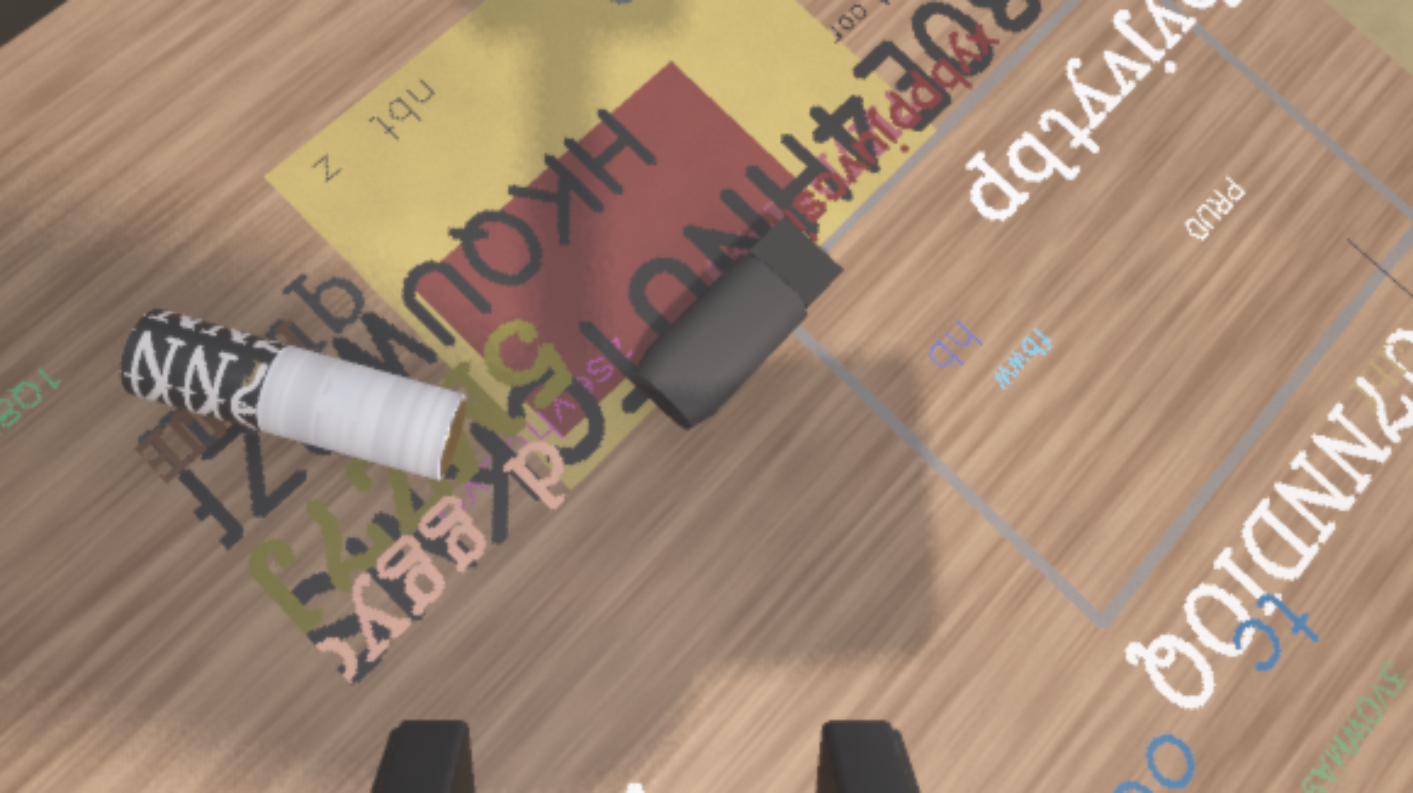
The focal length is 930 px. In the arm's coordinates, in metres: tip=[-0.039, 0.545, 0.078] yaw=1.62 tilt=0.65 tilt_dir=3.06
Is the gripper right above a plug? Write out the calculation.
Plug: at (735, 324)
Going straight down, the gripper lands at: (607, 708)
Offset right in the image ≈ 0.026 m
Offset up in the image ≈ 0.078 m
Image right, in the arm's axes = (cos(yaw), sin(yaw)) = (cos(1.62), sin(1.62)) = (-0.049, 0.999)
Image up, in the arm's axes = (-sin(yaw), cos(yaw)) = (-0.999, -0.049)
Move = offset right * image right + offset up * image up = 0.026 * (-0.049, 0.999) + 0.078 * (-0.999, -0.049) = (-0.079, 0.022) m
Goal = tip + move = (-0.039, 0.545) + (-0.079, 0.022) = (-0.118, 0.567) m
Length of the move = sqrt((-0.079)^2 + 0.022^2) = 0.082 m
Lined up (within 0.02 m)? 0.082 >= 0.02, so no
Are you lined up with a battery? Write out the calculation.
Battery: at (293, 392)
Going straight down, the gripper lands at: (607, 708)
Offset right in the image ≈ -0.063 m
Offset up in the image ≈ 0.060 m
Image right, in the arm's axes = (cos(yaw), sin(yaw)) = (cos(1.62), sin(1.62)) = (-0.049, 0.999)
Image up, in the arm's axes = (-sin(yaw), cos(yaw)) = (-0.999, -0.049)
Move = offset right * image right + offset up * image up = -0.063 * (-0.049, 0.999) + 0.060 * (-0.999, -0.049) = (-0.057, -0.066) m
Goal = tip + move = (-0.039, 0.545) + (-0.057, -0.066) = (-0.096, 0.479) m
Length of the move = sqrt((-0.057)^2 + (-0.066)^2) = 0.087 m
Lined up (within 0.02 m)? 0.087 >= 0.02, so no
